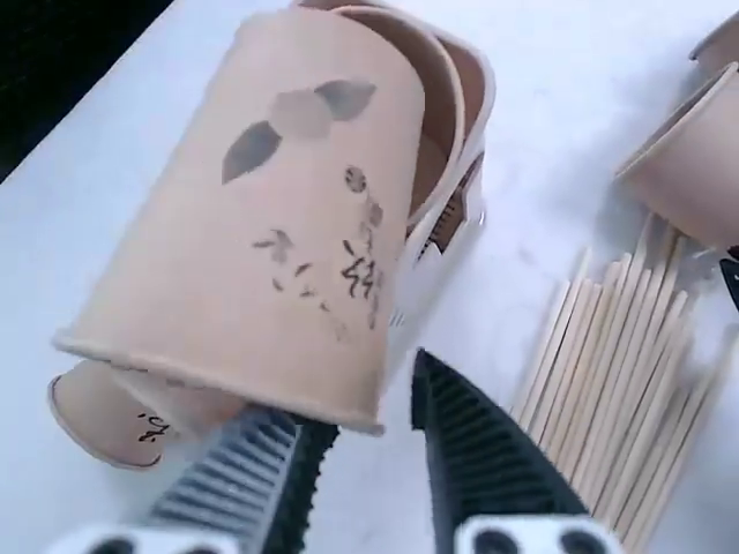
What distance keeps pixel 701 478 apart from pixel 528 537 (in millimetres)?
253

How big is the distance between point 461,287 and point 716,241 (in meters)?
0.126

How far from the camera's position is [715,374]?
269mm

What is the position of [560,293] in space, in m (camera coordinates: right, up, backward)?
(0.105, -0.008, -0.291)

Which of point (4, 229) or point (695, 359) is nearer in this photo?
point (695, 359)

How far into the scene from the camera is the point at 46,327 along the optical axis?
377mm

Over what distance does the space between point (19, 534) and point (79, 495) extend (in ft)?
0.201

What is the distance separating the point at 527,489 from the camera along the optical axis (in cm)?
8.9

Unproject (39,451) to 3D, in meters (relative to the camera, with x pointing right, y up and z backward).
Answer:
(-0.234, -0.122, -0.369)

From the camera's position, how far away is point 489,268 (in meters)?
0.302

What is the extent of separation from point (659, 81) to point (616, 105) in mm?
25

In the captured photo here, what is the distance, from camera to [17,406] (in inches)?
14.87

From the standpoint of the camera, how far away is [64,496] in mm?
360

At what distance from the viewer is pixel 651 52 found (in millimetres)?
289

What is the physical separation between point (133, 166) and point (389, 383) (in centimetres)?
23.6

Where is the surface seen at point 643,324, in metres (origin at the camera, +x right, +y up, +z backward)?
(0.143, -0.024, -0.274)

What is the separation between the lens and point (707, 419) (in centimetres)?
26.9

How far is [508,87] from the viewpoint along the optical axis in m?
0.307

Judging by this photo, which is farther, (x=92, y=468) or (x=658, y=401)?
(x=92, y=468)

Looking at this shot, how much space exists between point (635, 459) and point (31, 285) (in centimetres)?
41.3

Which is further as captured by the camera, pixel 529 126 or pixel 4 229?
pixel 4 229
